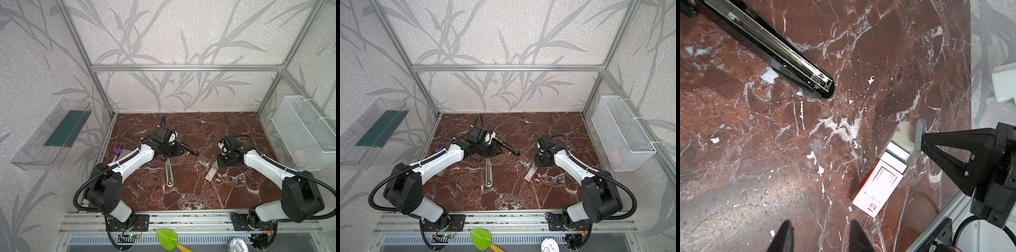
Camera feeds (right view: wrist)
**Relative to the TCP, is the tray near (x=795, y=59) off to the right? Reply YES or NO.**
NO

**Would the jaws have to travel up or down in the wrist-cam image to be aimed directly at the black stapler near (x=750, y=26)?**
up

**Distance from the jaw tips to the black stapler near (x=750, y=26) along the approach axis? No need to be exact.**
approx. 13 centimeters

**I need the approach-axis distance from the fingertips to the tray near (x=795, y=59). No need to be exact.**
approx. 14 centimeters

**Is the black stapler near (x=750, y=26) found on the right side of the jaws from the camera's view? Reply YES or NO.**
NO

**Robot, how far up or down in your own frame do you need to shift to line up with the tray near (x=795, y=59)? No need to be exact.**
up: 4 centimeters

